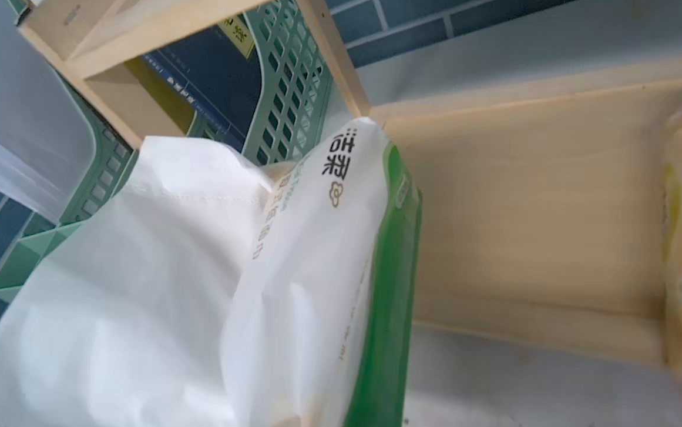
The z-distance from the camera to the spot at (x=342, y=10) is 0.466 m.
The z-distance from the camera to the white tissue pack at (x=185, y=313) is 0.134 m.
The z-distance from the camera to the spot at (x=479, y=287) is 0.239 m.
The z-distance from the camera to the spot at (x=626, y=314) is 0.206 m.
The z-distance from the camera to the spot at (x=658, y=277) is 0.210 m.
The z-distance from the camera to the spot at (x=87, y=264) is 0.140 m.
